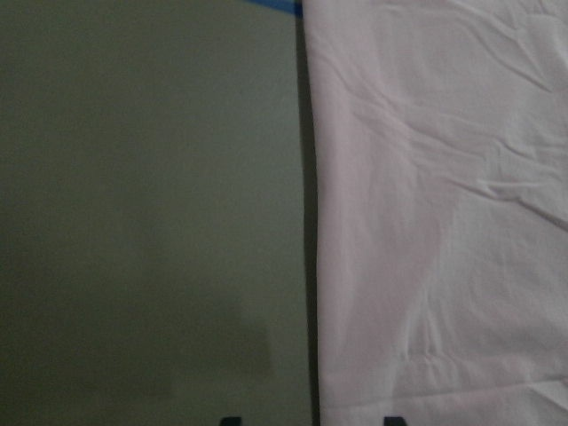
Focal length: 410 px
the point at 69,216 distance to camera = 0.189 meters
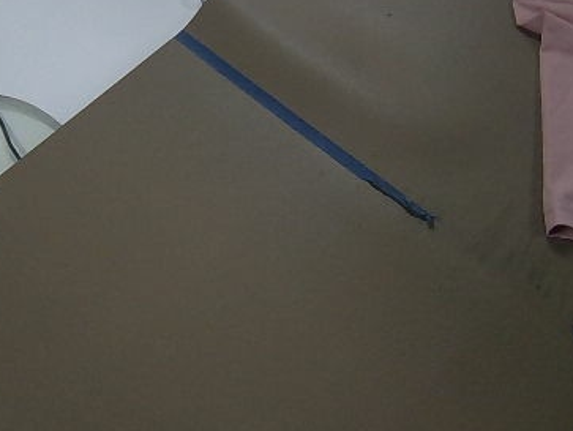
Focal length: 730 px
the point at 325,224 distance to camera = 0.490 meters
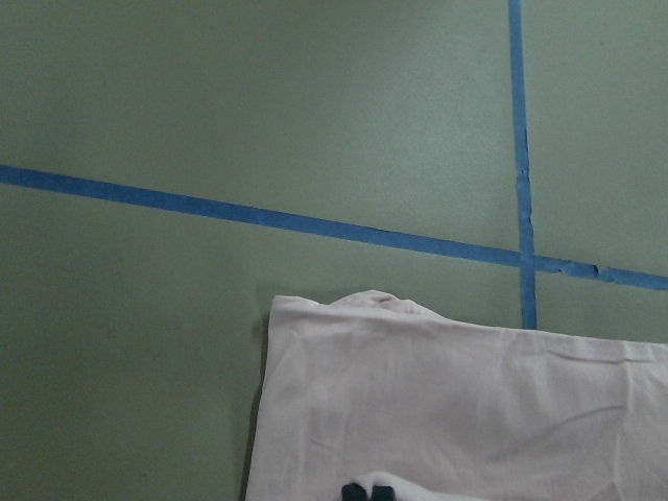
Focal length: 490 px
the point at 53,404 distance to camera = 0.219 meters
